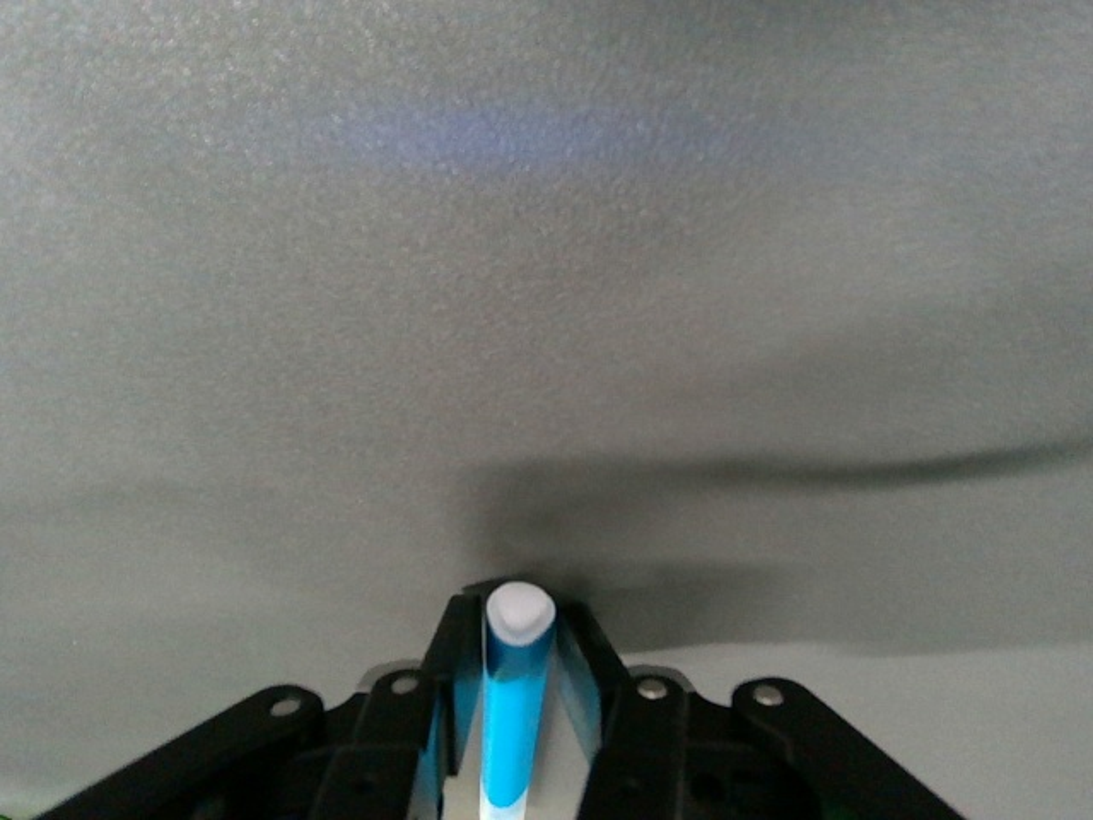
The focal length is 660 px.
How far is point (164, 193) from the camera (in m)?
0.101
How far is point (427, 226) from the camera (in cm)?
9.7
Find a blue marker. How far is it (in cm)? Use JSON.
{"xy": [518, 607], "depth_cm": 13.9}
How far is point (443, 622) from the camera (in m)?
0.145
